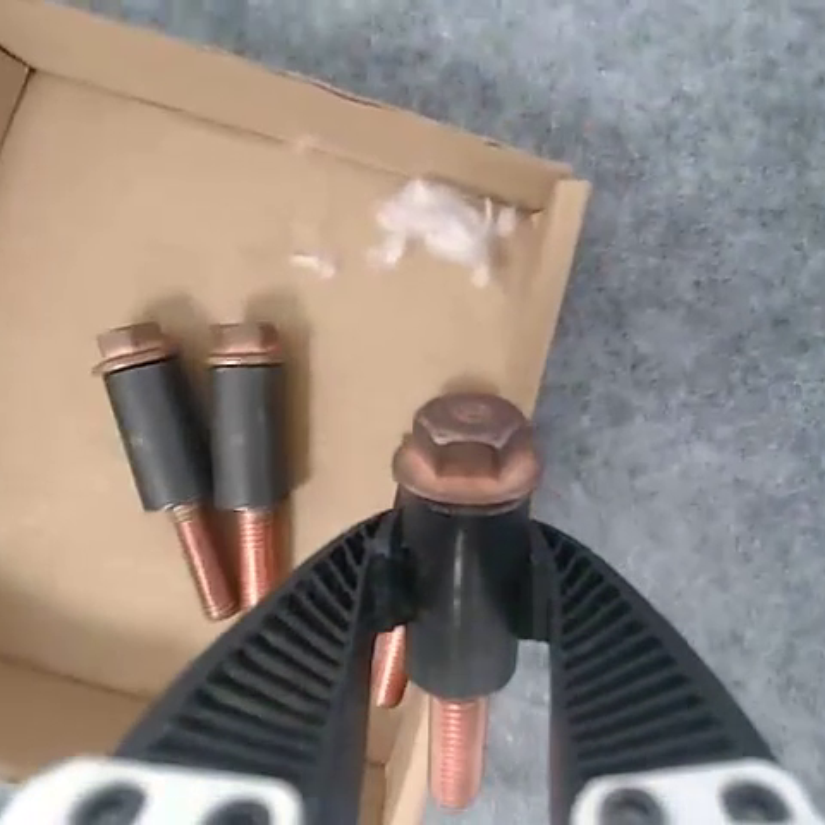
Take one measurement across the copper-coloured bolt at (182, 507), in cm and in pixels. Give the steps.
Physical size ≈ 7.3 cm
Edge pixels: (126, 327), (217, 619)
Size in the image = √((217 − 126)² + (619 − 327)²) = 306 px
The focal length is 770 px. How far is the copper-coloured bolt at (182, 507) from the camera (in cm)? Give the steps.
Depth = focal length × physical size / size in the image = 770 × 7.3 / 306 = 18.4 cm
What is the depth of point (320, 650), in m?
0.095
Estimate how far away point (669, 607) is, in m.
0.195
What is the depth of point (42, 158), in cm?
19.9
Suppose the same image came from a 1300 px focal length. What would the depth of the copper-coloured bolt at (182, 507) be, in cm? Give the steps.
Depth = focal length × physical size / size in the image = 1300 × 7.3 / 306 = 31.0 cm
